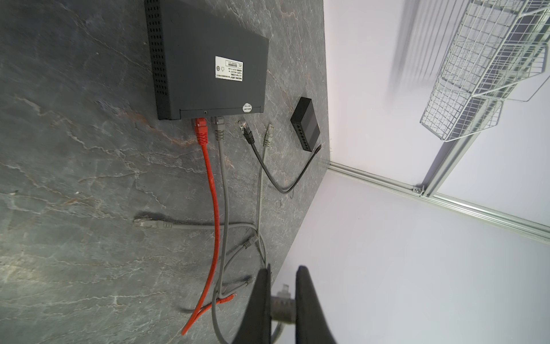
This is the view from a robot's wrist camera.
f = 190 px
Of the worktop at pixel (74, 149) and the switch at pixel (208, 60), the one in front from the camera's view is the worktop.
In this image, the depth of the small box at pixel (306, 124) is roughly 18.8 inches.
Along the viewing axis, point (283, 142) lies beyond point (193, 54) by 10.3 inches.
